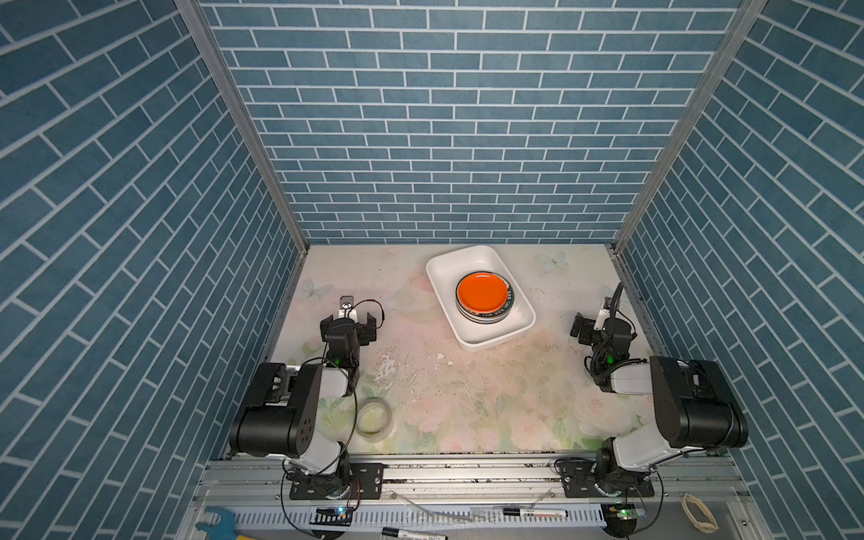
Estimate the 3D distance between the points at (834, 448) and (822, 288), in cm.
27.7
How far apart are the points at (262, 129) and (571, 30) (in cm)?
85.2
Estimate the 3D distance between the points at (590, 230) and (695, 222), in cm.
37.7
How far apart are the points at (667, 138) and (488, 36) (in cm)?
59.9
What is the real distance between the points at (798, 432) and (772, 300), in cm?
25.1
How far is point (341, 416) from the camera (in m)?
0.850
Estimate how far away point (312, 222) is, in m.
1.215
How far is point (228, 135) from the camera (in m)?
0.878
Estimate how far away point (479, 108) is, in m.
0.901
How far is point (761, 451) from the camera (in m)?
0.709
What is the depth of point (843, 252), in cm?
55.6
